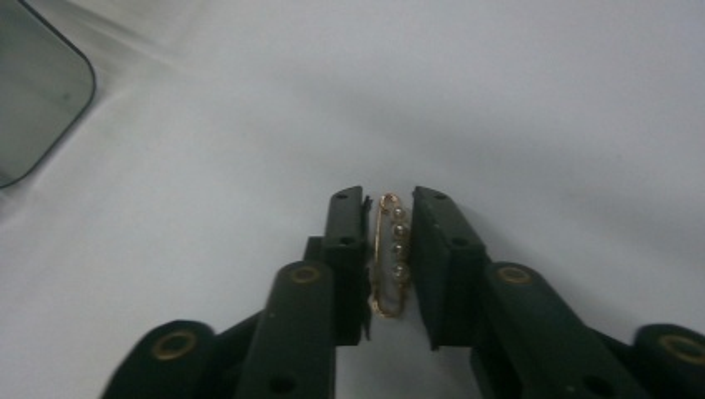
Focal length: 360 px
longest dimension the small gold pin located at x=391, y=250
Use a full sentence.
Judging from the image, the small gold pin located at x=391, y=250 is about 34 millimeters long.
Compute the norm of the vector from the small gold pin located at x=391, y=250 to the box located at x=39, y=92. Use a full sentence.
The estimated distance from the box located at x=39, y=92 to the small gold pin located at x=391, y=250 is 161 millimeters.
